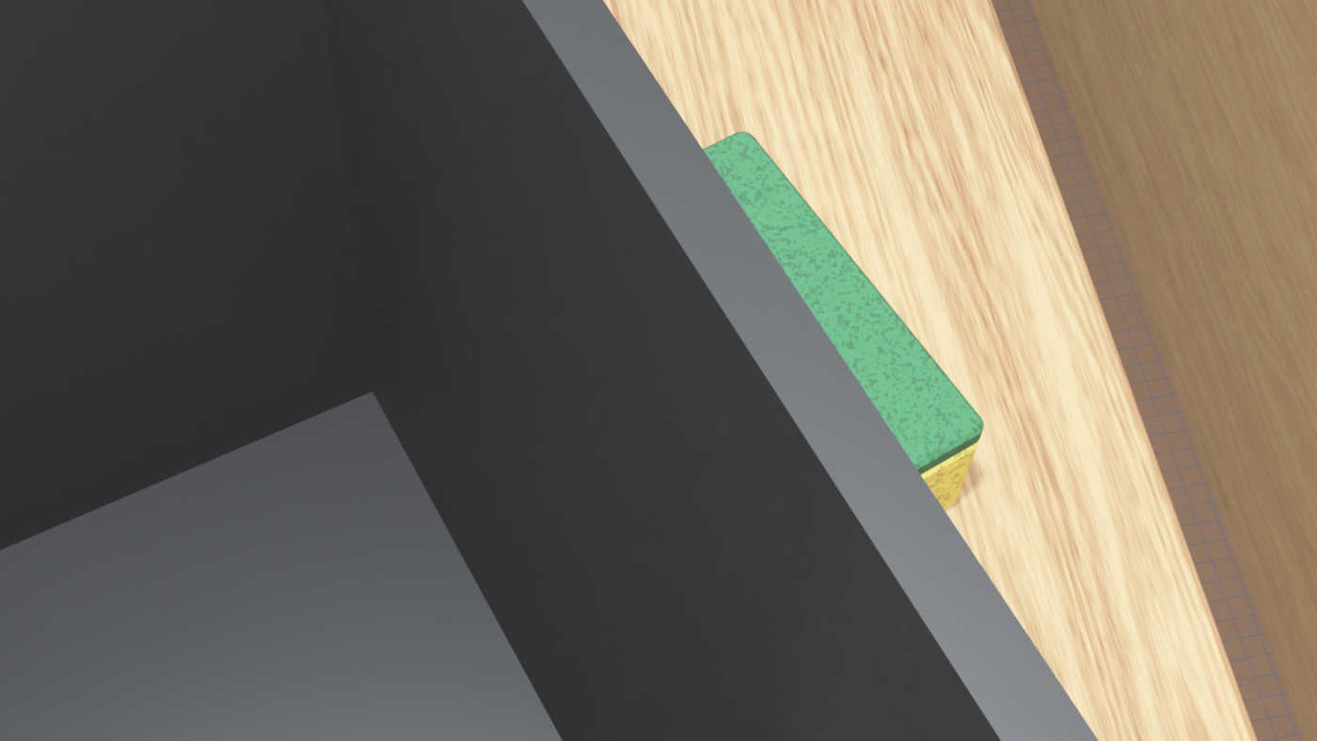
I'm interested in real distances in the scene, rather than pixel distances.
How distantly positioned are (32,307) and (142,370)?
38 millimetres

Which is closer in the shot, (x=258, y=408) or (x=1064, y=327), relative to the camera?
(x=258, y=408)

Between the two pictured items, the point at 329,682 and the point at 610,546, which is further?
the point at 329,682

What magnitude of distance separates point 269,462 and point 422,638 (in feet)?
0.180

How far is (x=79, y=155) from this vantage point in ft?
1.243

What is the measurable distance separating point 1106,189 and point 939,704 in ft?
3.992

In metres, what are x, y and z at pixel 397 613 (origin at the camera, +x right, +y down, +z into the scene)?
(-0.056, 0.052, 0.466)

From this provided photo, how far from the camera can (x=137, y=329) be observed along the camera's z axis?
0.429 m

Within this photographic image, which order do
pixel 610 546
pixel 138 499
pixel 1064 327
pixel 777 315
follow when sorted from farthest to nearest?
pixel 1064 327
pixel 138 499
pixel 610 546
pixel 777 315

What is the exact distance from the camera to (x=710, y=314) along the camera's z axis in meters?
0.256

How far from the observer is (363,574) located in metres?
0.470

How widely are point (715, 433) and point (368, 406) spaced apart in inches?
9.05

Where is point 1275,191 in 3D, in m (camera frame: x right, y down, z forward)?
(0.329, -0.096, 1.170)

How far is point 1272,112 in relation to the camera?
115.9 centimetres

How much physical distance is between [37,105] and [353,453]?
14.1 cm

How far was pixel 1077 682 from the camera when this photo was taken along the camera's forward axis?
0.468 metres

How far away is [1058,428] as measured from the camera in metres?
0.500

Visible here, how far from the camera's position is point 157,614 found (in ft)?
1.519

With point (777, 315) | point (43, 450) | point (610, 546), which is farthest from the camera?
point (43, 450)

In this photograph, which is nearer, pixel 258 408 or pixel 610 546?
pixel 610 546

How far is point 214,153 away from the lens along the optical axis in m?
0.397

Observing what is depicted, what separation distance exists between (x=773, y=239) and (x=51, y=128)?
0.170 meters

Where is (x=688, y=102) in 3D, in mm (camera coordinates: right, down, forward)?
(7, -67, 543)
